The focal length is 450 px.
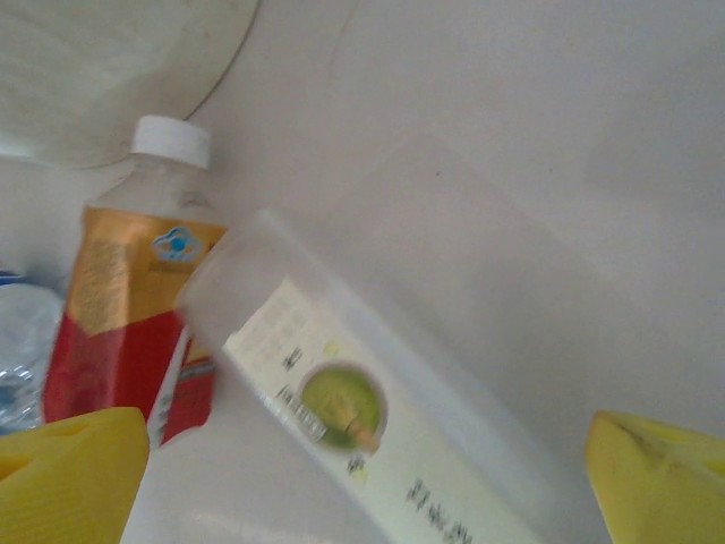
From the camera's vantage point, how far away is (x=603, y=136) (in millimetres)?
168

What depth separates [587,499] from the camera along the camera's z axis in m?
0.167

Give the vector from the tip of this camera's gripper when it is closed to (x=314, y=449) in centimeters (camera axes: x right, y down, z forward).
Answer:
(-1.6, 2.1, 4.3)

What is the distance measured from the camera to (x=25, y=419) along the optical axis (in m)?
0.218

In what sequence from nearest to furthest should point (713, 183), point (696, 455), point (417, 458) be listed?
point (696, 455) < point (417, 458) < point (713, 183)

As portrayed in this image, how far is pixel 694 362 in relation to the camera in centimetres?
15.8

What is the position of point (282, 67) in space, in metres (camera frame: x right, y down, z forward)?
(-0.037, -0.096, 0.209)

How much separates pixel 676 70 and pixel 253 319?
0.176m

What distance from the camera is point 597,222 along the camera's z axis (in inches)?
6.62

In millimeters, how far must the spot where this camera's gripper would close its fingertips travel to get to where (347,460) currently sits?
46

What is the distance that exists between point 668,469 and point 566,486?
0.116m

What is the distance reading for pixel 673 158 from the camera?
0.161 m

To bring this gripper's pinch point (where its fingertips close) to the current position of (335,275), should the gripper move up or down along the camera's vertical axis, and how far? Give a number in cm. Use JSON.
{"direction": "up", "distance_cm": 3.2}

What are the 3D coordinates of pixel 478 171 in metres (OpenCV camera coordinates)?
(0.048, -0.041, 0.181)

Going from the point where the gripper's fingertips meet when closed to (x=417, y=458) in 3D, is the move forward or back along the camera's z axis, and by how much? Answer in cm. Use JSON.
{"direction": "forward", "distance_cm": 3.4}

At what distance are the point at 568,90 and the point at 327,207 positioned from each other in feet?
0.355

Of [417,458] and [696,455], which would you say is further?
[417,458]

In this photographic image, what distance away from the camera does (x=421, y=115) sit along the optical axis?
0.620 feet

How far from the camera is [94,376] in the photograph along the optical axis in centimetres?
16.3

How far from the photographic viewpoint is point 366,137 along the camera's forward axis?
0.643 ft

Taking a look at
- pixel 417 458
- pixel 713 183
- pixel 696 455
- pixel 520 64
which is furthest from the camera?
pixel 520 64

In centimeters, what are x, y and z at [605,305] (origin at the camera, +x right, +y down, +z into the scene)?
(9.2, 1.3, 16.7)

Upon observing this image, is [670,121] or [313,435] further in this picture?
[670,121]

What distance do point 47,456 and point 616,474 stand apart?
0.100 m

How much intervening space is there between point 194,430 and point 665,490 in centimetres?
20.0

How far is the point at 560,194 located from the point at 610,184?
1.8 cm

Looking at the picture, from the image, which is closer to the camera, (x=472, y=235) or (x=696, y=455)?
(x=696, y=455)
